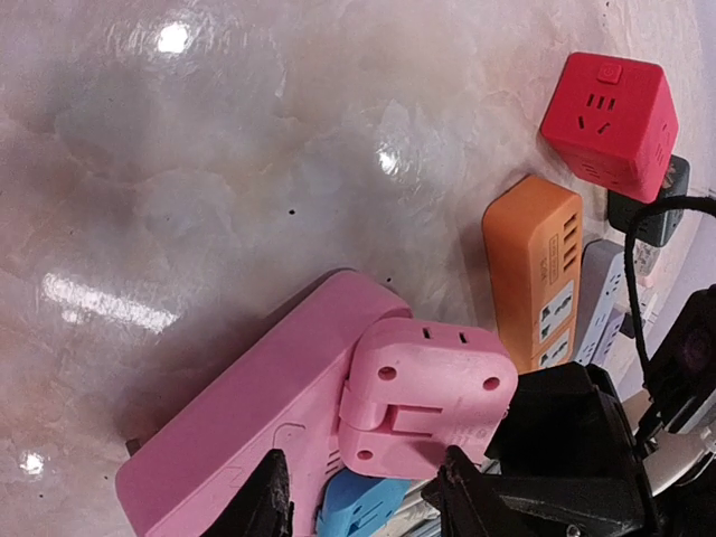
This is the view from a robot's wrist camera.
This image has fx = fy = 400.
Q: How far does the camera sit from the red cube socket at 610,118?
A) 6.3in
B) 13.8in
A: A) 6.3in
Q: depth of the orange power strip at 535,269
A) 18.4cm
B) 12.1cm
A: A) 18.4cm
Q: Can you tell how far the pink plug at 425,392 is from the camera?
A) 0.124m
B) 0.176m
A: A) 0.124m
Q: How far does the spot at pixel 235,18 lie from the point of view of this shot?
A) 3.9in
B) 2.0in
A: A) 3.9in
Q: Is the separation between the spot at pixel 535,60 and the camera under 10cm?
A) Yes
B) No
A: B) No
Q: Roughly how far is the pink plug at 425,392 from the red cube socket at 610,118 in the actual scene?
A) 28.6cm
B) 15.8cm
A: B) 15.8cm
